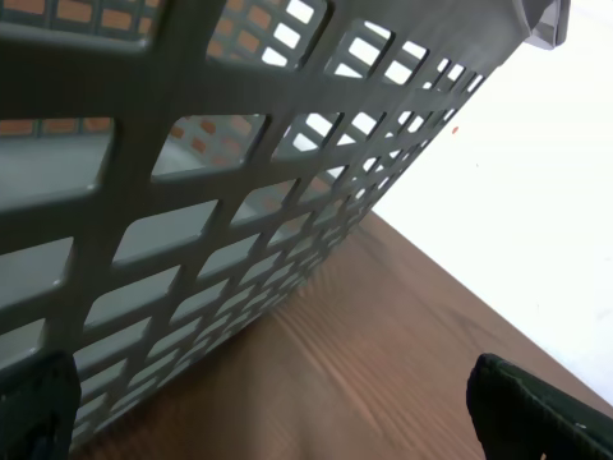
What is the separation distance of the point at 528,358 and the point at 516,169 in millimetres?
249

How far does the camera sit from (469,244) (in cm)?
63.0

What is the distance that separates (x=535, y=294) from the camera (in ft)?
1.972

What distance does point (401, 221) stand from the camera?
2.197 ft

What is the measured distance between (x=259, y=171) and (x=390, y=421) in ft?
0.973

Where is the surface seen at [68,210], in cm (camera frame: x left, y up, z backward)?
(4.2, 0.3, -6.9)

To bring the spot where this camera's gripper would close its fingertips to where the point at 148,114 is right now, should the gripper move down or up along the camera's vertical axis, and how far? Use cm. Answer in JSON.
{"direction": "up", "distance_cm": 5.4}

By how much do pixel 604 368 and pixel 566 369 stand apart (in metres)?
0.043

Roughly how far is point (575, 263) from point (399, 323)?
0.918 feet

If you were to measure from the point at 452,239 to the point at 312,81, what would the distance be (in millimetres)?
578

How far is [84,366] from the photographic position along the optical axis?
124 millimetres

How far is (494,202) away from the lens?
603 mm

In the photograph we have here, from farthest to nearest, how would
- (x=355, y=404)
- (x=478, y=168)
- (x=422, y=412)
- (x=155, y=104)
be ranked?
(x=478, y=168)
(x=422, y=412)
(x=355, y=404)
(x=155, y=104)

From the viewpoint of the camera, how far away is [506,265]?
0.612 meters

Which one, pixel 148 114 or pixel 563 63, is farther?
pixel 563 63

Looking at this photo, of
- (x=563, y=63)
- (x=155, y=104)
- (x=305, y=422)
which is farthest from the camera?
(x=563, y=63)

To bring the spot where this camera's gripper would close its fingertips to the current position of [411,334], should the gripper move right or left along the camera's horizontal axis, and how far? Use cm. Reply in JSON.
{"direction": "right", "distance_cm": 12.2}

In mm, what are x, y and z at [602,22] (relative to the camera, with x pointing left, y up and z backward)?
(-339, 240, -507)

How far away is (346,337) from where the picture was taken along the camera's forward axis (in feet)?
1.303

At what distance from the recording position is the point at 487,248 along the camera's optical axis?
61.9 cm

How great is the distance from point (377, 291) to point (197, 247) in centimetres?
39.1

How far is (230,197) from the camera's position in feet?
0.379

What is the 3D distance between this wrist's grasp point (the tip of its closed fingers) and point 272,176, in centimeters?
6.0

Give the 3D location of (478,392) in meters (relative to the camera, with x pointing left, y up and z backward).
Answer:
(-0.039, -0.037, -0.097)

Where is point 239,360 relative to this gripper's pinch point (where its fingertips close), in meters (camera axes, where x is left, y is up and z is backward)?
(0.042, -0.066, -0.218)

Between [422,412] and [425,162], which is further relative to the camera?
[425,162]

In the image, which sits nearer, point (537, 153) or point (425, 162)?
point (537, 153)
